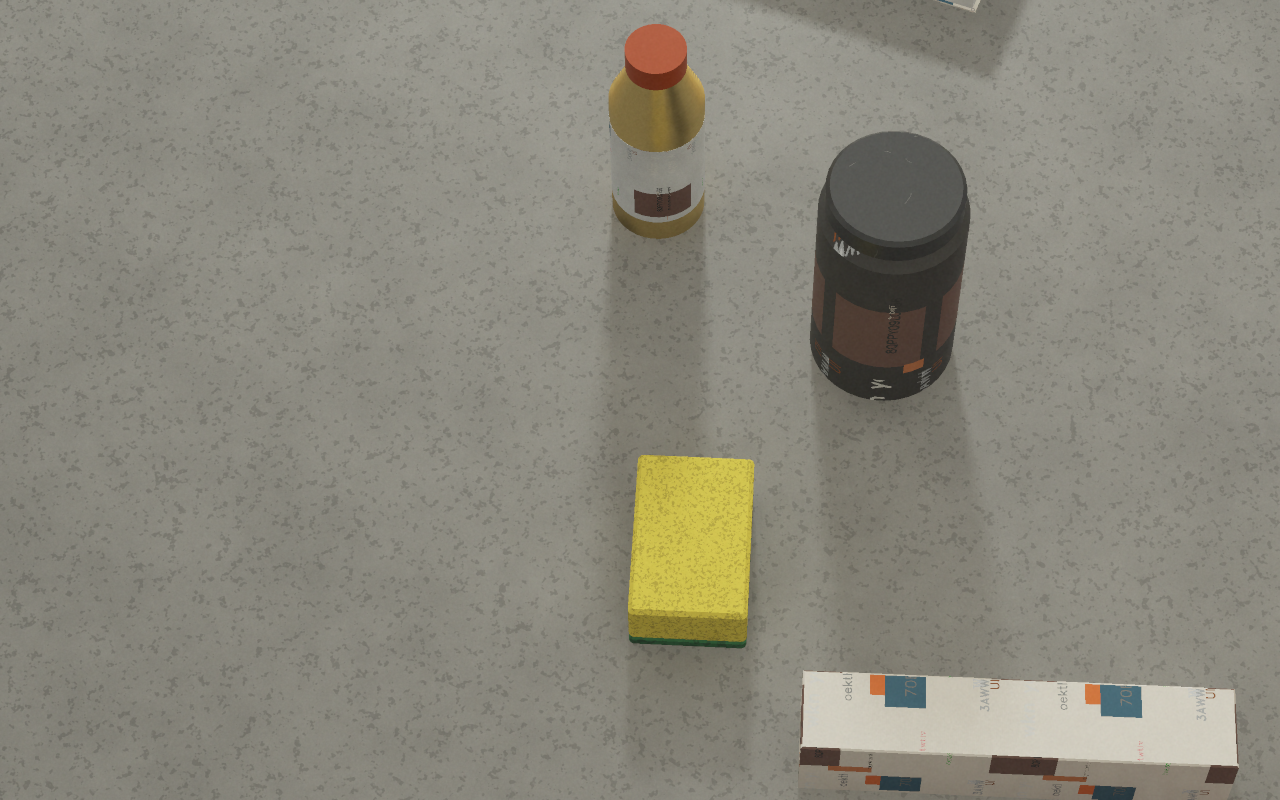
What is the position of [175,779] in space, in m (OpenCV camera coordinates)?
(-0.214, 0.175, 1.404)

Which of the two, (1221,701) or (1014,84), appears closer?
(1221,701)

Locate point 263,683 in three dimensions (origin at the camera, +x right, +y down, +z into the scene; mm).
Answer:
(-177, 133, 1428)

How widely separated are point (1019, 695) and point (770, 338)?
0.810 ft

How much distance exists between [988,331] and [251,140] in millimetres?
396

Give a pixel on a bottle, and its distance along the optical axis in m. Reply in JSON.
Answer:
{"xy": [657, 136], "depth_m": 1.478}

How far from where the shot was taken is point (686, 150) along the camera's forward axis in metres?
1.496

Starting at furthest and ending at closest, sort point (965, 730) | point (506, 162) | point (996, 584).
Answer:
point (506, 162), point (996, 584), point (965, 730)

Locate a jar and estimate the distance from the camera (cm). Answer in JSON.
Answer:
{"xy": [888, 265], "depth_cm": 139.8}

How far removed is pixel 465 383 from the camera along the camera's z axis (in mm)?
1511

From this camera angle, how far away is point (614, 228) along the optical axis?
5.110ft

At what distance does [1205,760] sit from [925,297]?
249 mm

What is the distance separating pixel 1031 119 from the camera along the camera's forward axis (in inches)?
62.55

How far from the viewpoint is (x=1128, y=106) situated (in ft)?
5.223

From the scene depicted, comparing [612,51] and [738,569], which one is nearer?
[738,569]

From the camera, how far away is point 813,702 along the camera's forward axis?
137.0cm

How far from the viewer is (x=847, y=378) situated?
1.487m

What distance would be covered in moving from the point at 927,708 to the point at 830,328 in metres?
0.201

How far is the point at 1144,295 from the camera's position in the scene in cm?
153.2
